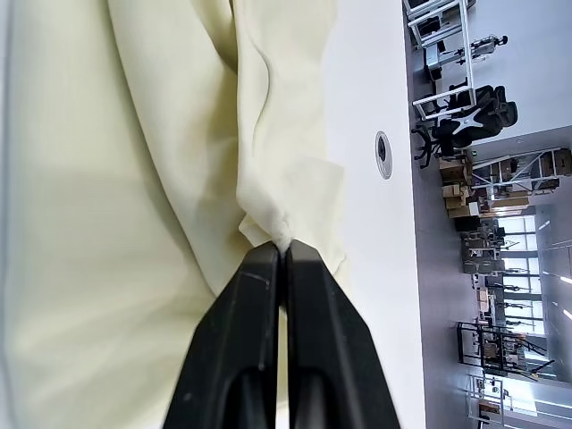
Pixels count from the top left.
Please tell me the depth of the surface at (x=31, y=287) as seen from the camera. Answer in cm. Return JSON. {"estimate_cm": 7.5}
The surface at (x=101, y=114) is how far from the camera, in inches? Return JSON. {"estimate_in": 3.4}
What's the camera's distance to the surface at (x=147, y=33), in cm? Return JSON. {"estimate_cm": 9.4}
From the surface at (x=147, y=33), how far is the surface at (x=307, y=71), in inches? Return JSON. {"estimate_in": 4.5}
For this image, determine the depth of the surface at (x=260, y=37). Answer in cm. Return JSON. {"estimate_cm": 13.8}
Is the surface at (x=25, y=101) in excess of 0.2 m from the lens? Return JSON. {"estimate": false}
